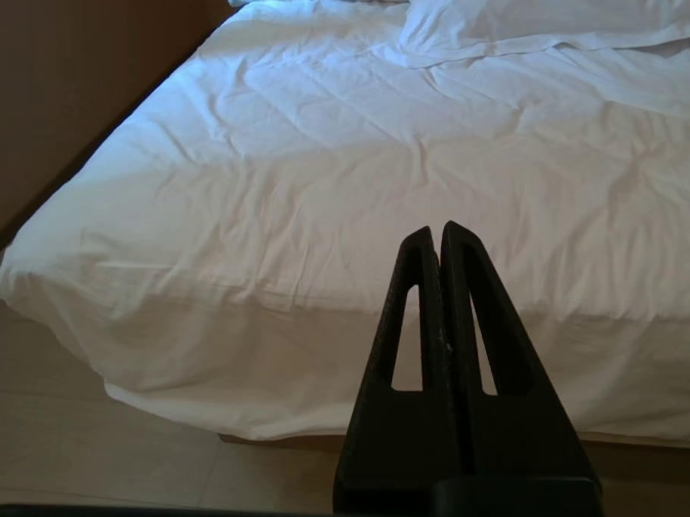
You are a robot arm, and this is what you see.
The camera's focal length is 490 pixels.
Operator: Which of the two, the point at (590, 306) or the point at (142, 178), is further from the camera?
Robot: point at (142, 178)
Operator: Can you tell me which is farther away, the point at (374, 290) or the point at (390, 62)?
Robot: point at (390, 62)
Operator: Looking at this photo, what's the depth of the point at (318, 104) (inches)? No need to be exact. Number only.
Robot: 34
